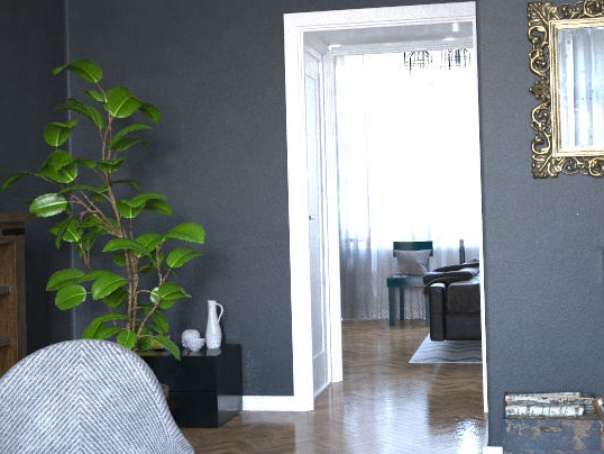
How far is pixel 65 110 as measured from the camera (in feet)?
19.7

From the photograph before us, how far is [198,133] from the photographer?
5.86m

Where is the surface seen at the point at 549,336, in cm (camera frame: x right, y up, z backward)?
(108, -48, -435)

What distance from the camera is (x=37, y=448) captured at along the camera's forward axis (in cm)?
266

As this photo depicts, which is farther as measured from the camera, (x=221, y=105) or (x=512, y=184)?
(x=221, y=105)

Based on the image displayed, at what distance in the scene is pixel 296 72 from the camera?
5.69 meters

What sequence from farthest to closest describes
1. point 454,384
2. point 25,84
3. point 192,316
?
point 454,384
point 192,316
point 25,84

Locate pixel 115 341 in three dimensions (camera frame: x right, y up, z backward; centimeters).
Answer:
(-111, -68, -601)

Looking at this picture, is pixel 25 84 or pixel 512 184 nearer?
pixel 512 184

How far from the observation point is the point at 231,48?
581 centimetres

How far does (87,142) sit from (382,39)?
1973 millimetres

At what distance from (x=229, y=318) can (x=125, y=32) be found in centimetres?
181

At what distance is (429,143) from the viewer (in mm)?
10092

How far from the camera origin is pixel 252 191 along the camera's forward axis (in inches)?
228

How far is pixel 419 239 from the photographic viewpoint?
399 inches

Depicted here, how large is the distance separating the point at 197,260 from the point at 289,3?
159 centimetres

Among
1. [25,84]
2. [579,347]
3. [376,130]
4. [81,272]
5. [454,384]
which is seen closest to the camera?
[579,347]

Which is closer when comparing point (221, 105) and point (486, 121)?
point (486, 121)

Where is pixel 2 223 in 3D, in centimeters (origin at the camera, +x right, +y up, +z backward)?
(-132, 2, -444)

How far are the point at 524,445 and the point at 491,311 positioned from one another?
2.46ft

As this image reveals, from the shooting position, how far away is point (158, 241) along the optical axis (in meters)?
4.63

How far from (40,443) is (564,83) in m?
2.72

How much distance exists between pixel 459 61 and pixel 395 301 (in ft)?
10.3
